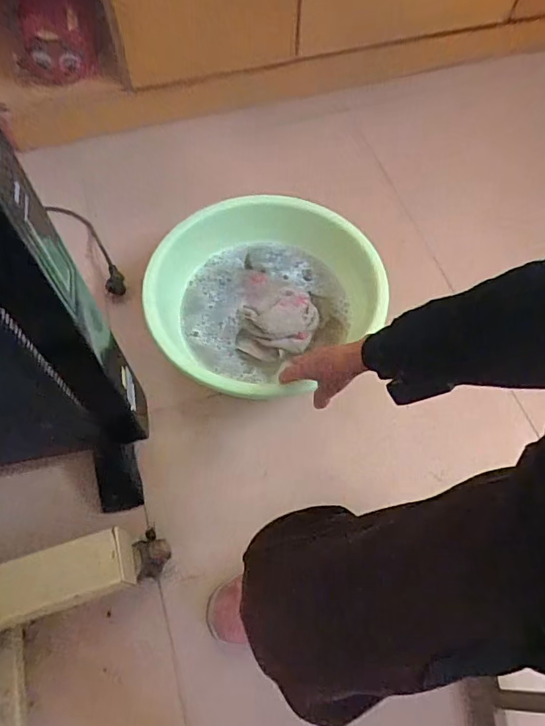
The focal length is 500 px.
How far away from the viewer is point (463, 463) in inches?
30.41

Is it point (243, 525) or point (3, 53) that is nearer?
point (243, 525)

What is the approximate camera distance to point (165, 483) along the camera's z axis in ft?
2.419

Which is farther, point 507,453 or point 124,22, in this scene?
point 124,22

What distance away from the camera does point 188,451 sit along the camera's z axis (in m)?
0.758

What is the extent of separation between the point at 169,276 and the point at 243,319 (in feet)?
0.564

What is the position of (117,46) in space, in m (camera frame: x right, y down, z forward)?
(-0.328, -0.668, 1.063)

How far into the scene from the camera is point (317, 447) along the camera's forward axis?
30.52 inches

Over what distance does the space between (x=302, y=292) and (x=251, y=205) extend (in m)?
0.176

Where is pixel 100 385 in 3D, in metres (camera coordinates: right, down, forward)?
(-0.192, 0.025, 0.562)

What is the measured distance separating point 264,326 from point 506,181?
605mm

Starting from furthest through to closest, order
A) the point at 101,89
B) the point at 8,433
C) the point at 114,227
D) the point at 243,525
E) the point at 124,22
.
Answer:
the point at 114,227, the point at 101,89, the point at 124,22, the point at 243,525, the point at 8,433

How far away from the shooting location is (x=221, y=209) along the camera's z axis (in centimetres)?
87.1

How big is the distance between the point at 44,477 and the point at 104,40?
2.982ft

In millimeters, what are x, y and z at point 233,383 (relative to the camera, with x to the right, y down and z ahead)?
(-53, 28, 695)

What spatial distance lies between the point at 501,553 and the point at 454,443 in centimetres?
47.6

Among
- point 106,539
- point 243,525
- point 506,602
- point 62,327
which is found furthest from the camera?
point 243,525

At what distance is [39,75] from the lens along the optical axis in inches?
43.91

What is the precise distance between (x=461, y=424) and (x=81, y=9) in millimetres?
1072

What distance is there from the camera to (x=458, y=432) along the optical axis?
0.778 metres

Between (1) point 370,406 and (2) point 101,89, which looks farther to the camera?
(2) point 101,89

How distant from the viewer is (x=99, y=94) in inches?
45.79

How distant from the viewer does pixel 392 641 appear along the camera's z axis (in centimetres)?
31.7
